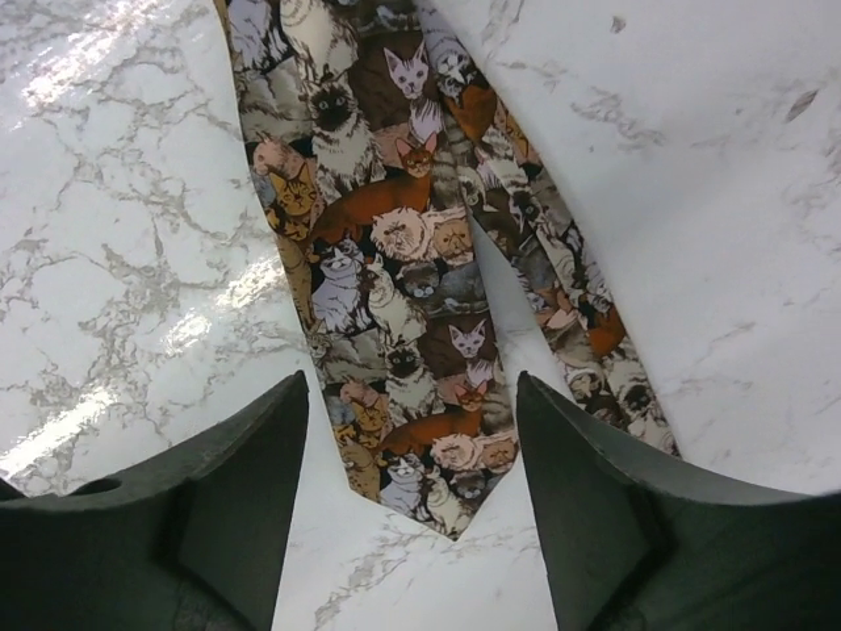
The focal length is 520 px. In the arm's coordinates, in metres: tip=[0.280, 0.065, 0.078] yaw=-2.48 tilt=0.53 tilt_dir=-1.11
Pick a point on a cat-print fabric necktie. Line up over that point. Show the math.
Cat-print fabric necktie: pixel (381, 138)
Going straight down, the gripper lands at: (396, 320)
Offset right in the image ≈ -0.004 m
Offset up in the image ≈ 0.068 m
Image right, in the arm's axes = (cos(yaw), sin(yaw)) = (cos(-2.48), sin(-2.48)) = (-0.789, -0.614)
Image up, in the arm's axes = (-sin(yaw), cos(yaw)) = (0.614, -0.789)
Move = offset right * image right + offset up * image up = -0.004 * (-0.789, -0.614) + 0.068 * (0.614, -0.789) = (0.045, -0.051) m
New position = tip + move = (0.280, 0.065) + (0.045, -0.051) = (0.325, 0.014) m
Length of the move = sqrt(0.045^2 + (-0.051)^2) = 0.068 m
Lined up before the move (within 0.02 m)? 0.068 >= 0.02, so no
